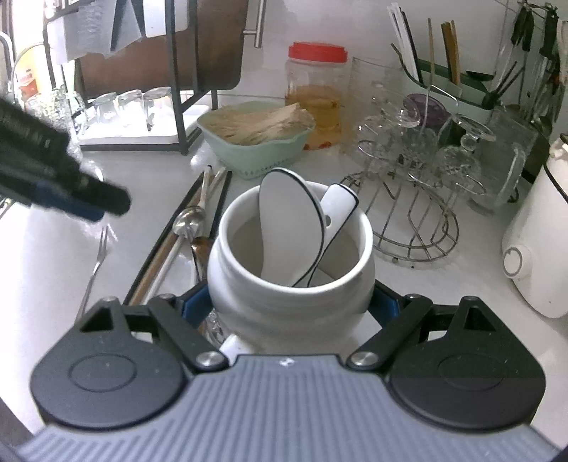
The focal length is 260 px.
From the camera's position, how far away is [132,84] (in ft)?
1.268

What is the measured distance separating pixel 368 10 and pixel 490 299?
459 mm

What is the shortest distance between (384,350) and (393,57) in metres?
0.466

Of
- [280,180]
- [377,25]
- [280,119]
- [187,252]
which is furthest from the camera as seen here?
[377,25]

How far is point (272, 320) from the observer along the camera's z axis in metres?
0.089

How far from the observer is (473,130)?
23.3cm

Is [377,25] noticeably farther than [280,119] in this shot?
Yes

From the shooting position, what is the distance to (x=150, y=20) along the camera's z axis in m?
0.247

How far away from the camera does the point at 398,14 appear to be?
9.80 inches

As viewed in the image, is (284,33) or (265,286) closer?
(265,286)

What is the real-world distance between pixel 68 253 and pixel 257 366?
0.311m

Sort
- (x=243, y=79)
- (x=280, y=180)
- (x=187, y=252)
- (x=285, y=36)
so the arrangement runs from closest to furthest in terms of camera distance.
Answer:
(x=280, y=180) < (x=187, y=252) < (x=285, y=36) < (x=243, y=79)

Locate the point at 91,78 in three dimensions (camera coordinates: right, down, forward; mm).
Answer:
(-402, -288, 367)

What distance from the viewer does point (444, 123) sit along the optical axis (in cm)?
25.0

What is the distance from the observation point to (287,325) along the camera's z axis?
0.089 m

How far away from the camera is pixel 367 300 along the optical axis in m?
0.102

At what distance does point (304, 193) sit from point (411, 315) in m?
0.060

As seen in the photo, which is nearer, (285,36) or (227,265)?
(227,265)

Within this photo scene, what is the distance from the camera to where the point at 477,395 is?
34mm

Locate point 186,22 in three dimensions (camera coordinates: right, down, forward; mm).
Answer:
(-153, -298, 297)

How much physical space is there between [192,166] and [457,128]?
1.196 ft

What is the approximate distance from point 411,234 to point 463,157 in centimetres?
11.5

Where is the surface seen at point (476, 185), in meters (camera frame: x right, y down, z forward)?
(0.232, -0.041, 0.259)
